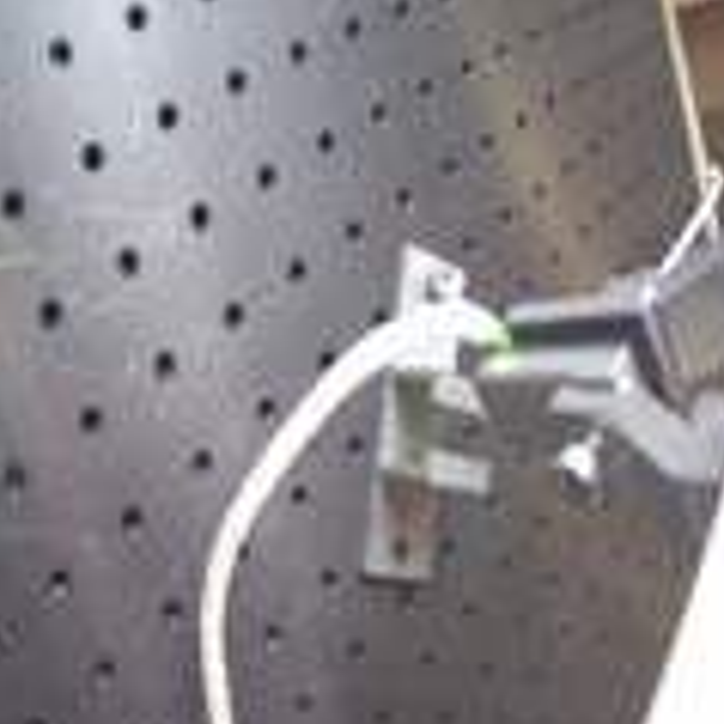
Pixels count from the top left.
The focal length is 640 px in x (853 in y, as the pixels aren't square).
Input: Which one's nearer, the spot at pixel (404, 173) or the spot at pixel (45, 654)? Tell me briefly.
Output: It looks like the spot at pixel (45, 654) is nearer.
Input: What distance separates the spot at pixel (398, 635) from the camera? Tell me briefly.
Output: It's 226 millimetres away.
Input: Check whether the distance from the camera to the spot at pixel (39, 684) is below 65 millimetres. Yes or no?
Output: No.
